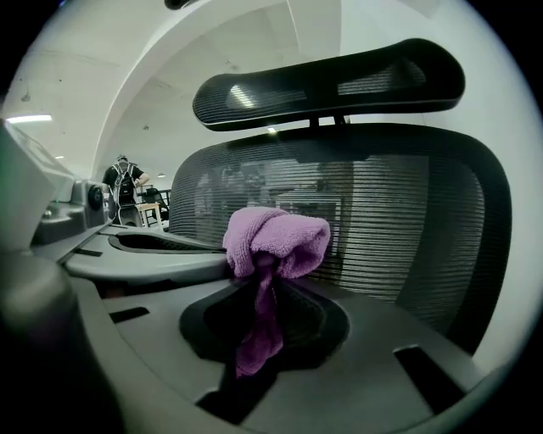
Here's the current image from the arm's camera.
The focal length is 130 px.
The distance between the lens and the point at <197, 292> is 0.069m.
From the viewpoint of this photo, the point at <339, 154> is 0.128m away.
The point at <237, 270> is at a depth of 0.096m.
A string stretched from the point at <267, 315> to the point at <197, 292> would measure 0.071m.
Along the camera's viewing axis, the point at <270, 250> is 0.094m out.
The image puts the point at <246, 253> at a depth of 0.095m.
The point at <261, 277> appears at a camera distance of 0.101m.
